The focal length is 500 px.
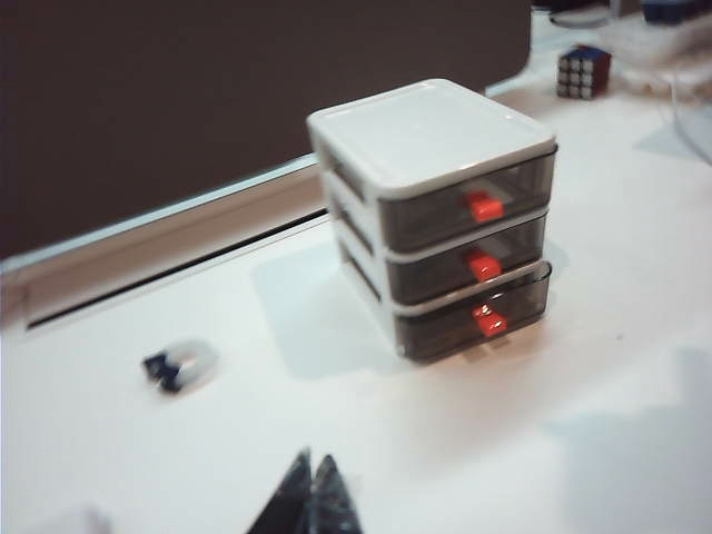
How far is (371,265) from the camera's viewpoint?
381 mm

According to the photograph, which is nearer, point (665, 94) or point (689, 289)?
point (689, 289)

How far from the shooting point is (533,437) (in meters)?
0.33

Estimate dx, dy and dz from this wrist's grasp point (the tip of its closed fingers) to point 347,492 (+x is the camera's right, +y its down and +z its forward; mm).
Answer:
(-2, 103, 223)

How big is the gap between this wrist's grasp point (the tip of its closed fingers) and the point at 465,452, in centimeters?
25.8

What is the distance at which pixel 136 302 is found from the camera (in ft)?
1.67

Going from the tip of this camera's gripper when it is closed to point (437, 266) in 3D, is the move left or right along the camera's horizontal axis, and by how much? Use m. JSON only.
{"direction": "right", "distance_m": 0.059}

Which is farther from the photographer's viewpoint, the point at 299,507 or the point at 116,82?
the point at 116,82

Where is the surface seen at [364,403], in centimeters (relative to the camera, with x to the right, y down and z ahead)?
(-0.1, 9.9, 37.0)

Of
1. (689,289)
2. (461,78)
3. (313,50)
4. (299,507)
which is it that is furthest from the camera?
(461,78)

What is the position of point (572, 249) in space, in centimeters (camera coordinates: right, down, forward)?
(19.4, -1.8, 47.5)

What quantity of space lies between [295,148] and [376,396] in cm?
42.1

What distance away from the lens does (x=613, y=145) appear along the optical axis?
619 mm

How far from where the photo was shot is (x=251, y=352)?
1.404 ft

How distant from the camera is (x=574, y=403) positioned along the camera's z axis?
1.137ft

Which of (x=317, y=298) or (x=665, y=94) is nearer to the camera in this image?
(x=317, y=298)

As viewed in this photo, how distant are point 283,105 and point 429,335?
40.9 cm

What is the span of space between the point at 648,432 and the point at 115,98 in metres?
0.58

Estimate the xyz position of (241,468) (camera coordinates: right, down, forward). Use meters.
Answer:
(-0.083, 0.135, 0.341)

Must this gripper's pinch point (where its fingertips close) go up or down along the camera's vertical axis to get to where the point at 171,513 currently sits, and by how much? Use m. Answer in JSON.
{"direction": "down", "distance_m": 0.117}

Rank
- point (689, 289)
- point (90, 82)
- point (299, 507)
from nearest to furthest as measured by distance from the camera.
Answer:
point (299, 507) < point (689, 289) < point (90, 82)

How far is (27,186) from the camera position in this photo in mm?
556

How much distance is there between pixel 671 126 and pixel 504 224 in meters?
0.44

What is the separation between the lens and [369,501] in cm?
31.1

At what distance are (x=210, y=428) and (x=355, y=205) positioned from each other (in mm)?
194

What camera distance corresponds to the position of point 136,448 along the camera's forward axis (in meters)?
0.36

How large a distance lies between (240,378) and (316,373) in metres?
0.06
